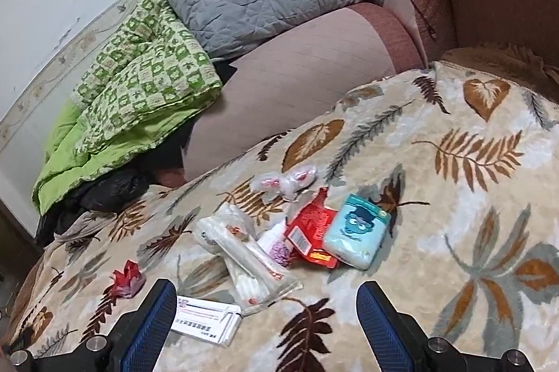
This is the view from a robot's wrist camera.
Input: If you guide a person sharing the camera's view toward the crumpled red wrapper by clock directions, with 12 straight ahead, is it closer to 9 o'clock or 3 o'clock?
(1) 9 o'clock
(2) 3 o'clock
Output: 1
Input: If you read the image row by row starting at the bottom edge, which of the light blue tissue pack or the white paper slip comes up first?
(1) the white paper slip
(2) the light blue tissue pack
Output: 1
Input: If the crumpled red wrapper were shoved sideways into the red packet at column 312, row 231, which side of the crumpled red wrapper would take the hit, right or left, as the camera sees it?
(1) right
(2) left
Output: 1
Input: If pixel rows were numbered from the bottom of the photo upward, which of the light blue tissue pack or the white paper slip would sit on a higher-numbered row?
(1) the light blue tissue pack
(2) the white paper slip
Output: 1
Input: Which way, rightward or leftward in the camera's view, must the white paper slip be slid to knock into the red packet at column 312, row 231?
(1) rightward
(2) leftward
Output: 1
